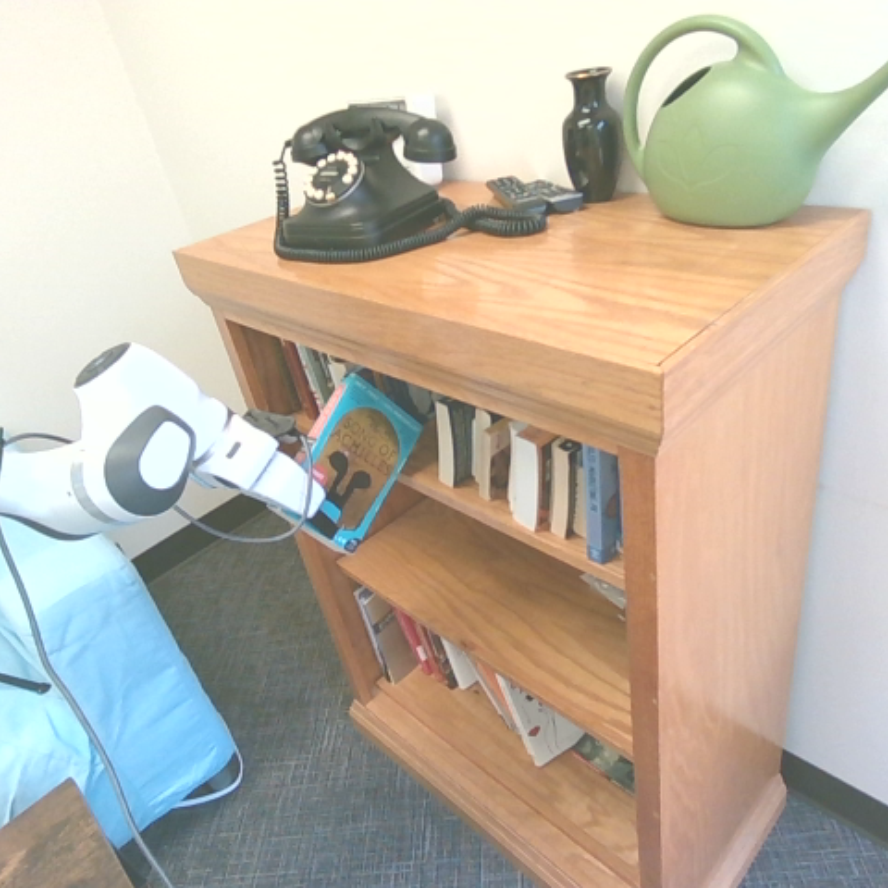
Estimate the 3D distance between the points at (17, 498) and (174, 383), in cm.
17.9
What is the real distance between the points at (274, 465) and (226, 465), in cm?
4.9
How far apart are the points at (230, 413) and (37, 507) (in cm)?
20.5
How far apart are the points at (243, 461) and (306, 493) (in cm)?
7.5
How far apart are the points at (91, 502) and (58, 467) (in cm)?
5.8
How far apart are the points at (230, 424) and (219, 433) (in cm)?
1.9
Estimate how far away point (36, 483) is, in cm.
70.8
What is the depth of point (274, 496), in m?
0.776
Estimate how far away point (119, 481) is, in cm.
66.4
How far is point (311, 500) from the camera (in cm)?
80.3
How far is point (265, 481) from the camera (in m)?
0.775
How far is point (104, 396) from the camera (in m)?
0.693
